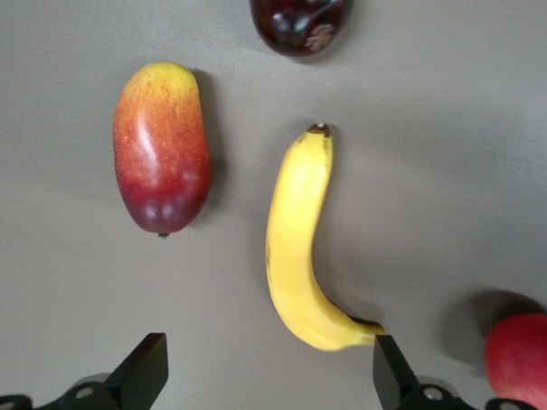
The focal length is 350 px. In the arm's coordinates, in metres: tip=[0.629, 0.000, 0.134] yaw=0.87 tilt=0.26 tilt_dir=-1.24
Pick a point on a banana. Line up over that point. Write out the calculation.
Banana: at (294, 243)
Going straight down, the gripper lands at: (296, 263)
Offset right in the image: about -0.002 m
Offset up in the image: about 0.016 m
Image right, in the arm's axes = (cos(yaw), sin(yaw)) = (cos(0.87), sin(0.87)) = (0.645, 0.764)
Image up, in the arm's axes = (-sin(yaw), cos(yaw)) = (-0.764, 0.645)
Move = offset right * image right + offset up * image up = -0.002 * (0.645, 0.764) + 0.016 * (-0.764, 0.645) = (-0.014, 0.009) m
Target = tip + move = (0.629, 0.000) + (-0.014, 0.009) = (0.615, 0.009) m
Distance to move = sqrt((-0.014)^2 + 0.009^2) = 0.017 m
Lined up before moving (within 0.02 m)? 0.017 < 0.02, so yes
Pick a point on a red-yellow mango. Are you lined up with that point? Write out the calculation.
Red-yellow mango: at (162, 149)
Going straight down, the gripper lands at: (296, 263)
Offset right in the image: about -0.085 m
Offset up in the image: about 0.085 m
Image right, in the arm's axes = (cos(yaw), sin(yaw)) = (cos(0.87), sin(0.87)) = (0.645, 0.764)
Image up, in the arm's axes = (-sin(yaw), cos(yaw)) = (-0.764, 0.645)
Move = offset right * image right + offset up * image up = -0.085 * (0.645, 0.764) + 0.085 * (-0.764, 0.645) = (-0.120, -0.010) m
Target = tip + move = (0.629, 0.000) + (-0.120, -0.010) = (0.509, -0.010) m
Distance to move = sqrt((-0.120)^2 + (-0.010)^2) = 0.120 m
Lined up (within 0.02 m)? 0.120 >= 0.02, so no
